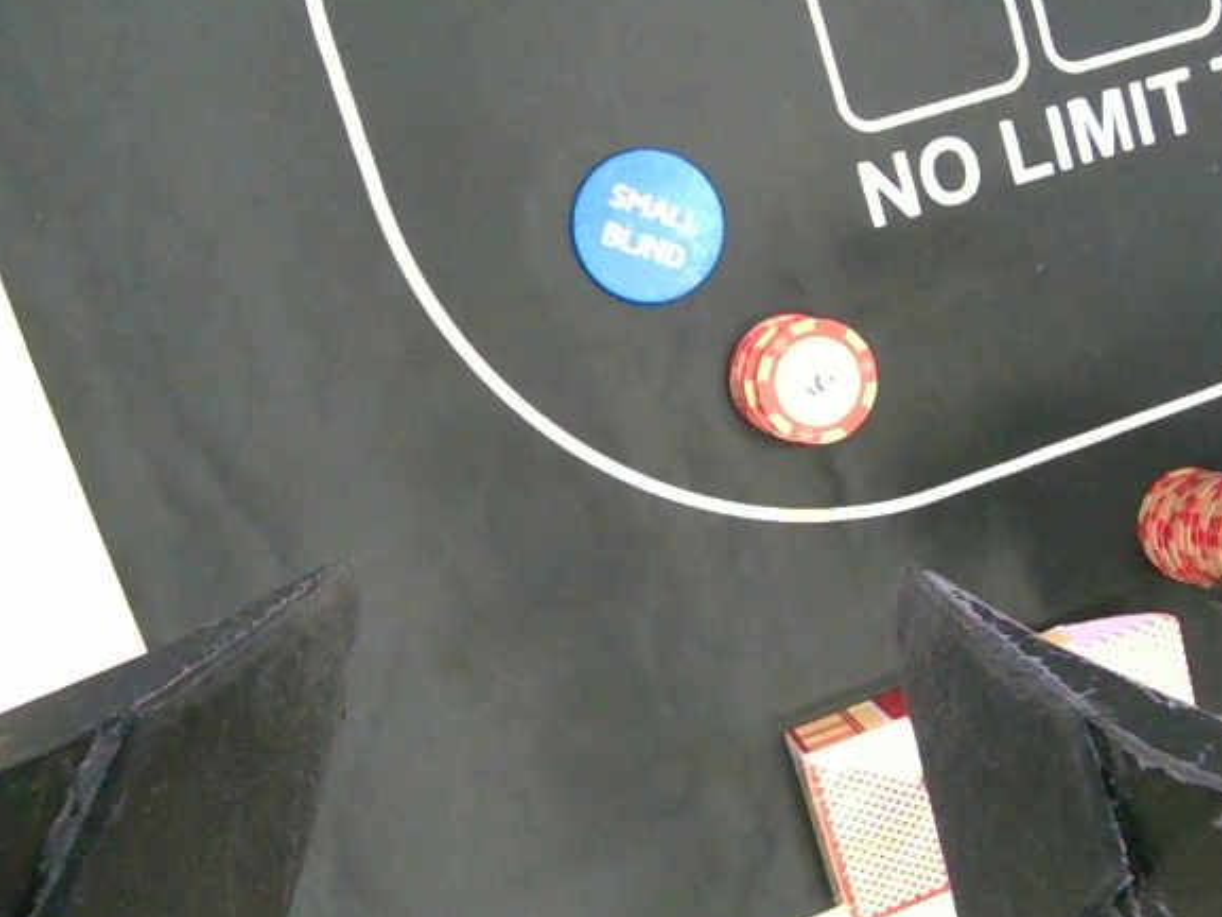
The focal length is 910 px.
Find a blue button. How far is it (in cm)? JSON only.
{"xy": [643, 206], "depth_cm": 28.9}
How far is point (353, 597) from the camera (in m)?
0.148
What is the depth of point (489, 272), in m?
0.286
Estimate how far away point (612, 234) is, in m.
0.288
